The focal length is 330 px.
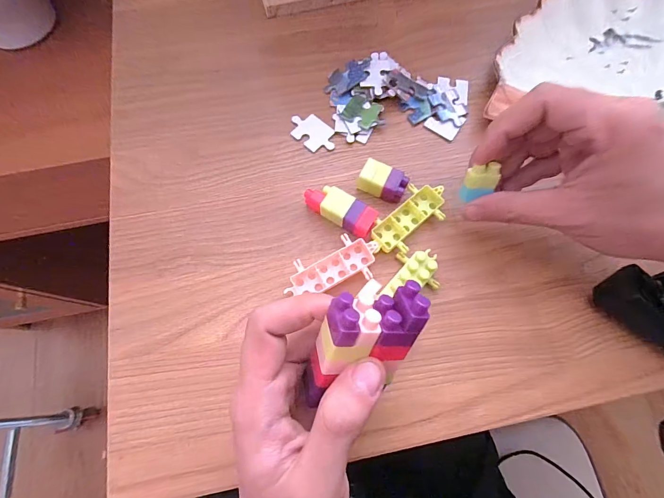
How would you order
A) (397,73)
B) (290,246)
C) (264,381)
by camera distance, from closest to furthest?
1. (264,381)
2. (290,246)
3. (397,73)

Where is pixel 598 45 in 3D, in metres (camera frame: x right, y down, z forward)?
(0.248, -0.189, 0.303)

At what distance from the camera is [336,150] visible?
0.901ft

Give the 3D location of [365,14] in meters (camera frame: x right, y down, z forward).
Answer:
(0.032, -0.228, 0.318)

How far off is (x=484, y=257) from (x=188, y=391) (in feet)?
0.766

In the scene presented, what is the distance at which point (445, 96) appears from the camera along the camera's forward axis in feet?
0.947

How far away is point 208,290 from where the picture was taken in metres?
0.238

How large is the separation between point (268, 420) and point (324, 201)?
0.148 metres

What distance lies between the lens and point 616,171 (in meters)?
0.170

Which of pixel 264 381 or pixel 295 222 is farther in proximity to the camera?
pixel 295 222

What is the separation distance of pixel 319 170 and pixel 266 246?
7.7 cm

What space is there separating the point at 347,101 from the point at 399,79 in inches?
1.94

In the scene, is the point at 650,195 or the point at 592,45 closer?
the point at 650,195

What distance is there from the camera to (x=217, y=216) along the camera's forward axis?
0.257 meters

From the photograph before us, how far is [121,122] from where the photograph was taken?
0.278 metres

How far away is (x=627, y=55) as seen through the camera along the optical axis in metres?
0.299

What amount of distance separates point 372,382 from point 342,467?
0.117 feet

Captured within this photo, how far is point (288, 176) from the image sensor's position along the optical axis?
0.267 m

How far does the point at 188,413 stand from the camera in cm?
21.4

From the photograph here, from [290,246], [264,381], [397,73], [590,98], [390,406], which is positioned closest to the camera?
[264,381]

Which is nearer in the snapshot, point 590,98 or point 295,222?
point 590,98

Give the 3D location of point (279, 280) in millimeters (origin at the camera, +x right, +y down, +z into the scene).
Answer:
(-39, 23, 241)

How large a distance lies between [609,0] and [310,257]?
1.226ft
